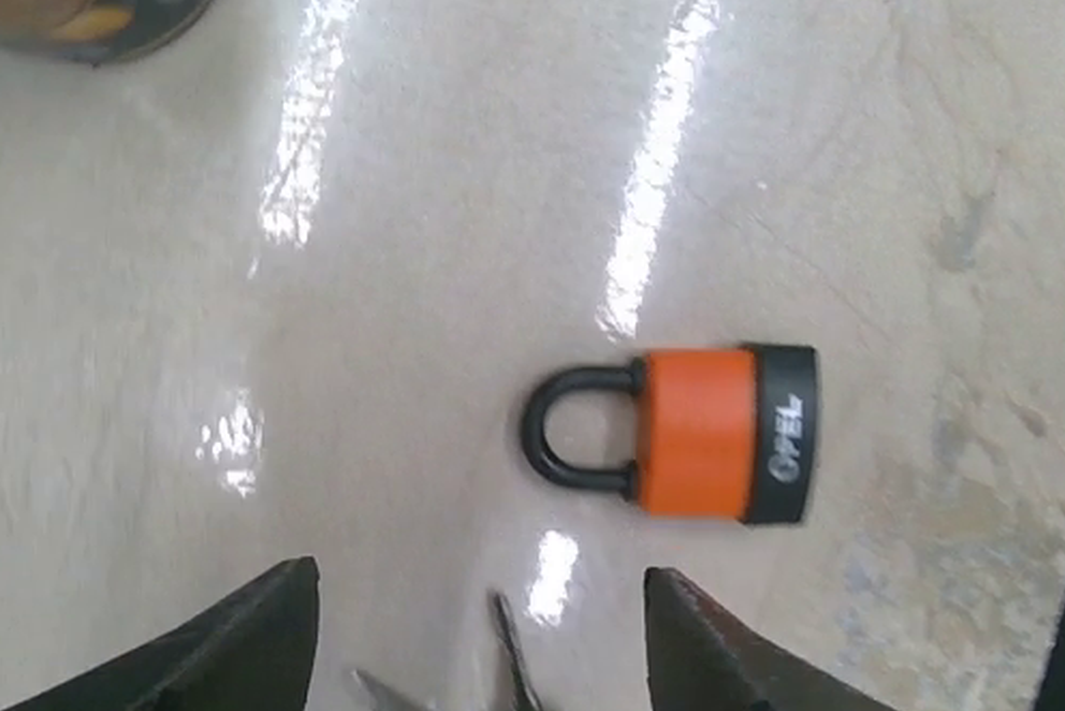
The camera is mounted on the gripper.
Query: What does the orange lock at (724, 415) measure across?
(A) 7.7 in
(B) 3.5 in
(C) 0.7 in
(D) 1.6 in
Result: D
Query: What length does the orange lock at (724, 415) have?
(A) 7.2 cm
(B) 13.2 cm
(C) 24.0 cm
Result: A
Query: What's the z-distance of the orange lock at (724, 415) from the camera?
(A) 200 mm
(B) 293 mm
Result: A
